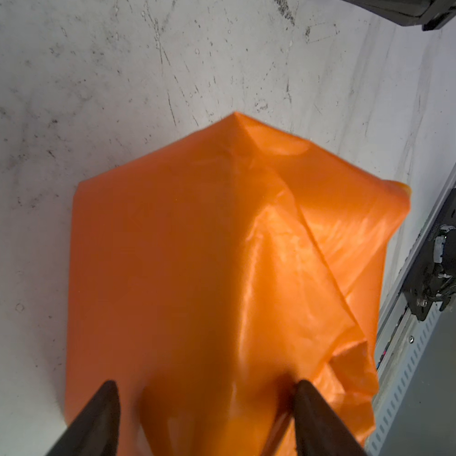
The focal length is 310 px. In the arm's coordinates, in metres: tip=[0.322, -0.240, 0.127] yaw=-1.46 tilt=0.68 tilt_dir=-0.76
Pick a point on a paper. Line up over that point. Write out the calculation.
Paper: at (203, 263)
Where the gripper would land: (207, 400)
Gap right in the image ≈ -0.006 m
Gap up in the image ≈ 0.042 m
Image right, in the arm's axes = (cos(yaw), sin(yaw)) = (cos(-1.46), sin(-1.46)) = (0.111, -0.994)
Image up, in the arm's axes = (-sin(yaw), cos(yaw)) = (0.994, 0.111)
Move = gap right × image right + gap up × image up = -0.006 × (0.111, -0.994) + 0.042 × (0.994, 0.111) = (0.041, 0.011) m
Goal = tip + move = (0.322, -0.240) + (0.041, 0.011) = (0.363, -0.229) m
Length of the move = √(0.041² + 0.011²) = 0.042 m
Lined up before the move (within 0.02 m)? 0.042 ≥ 0.02, so no
